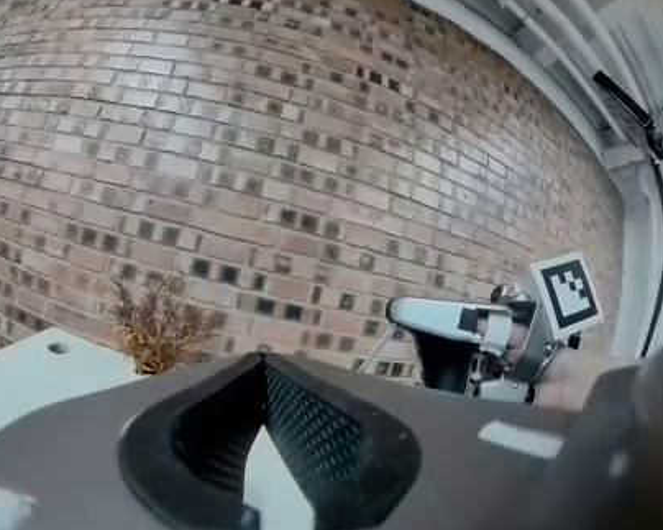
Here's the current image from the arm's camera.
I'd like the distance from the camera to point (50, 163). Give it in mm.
Somewhere near 368 millimeters.
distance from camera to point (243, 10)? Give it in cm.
About 54.4 centimeters from the camera.
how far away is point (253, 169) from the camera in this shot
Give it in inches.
I'd say 23.4 inches.
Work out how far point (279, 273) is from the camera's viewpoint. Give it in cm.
Somewhere near 63.8 centimeters.
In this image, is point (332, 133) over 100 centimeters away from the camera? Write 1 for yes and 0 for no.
0
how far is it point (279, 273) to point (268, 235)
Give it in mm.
I'd say 104 millimeters.
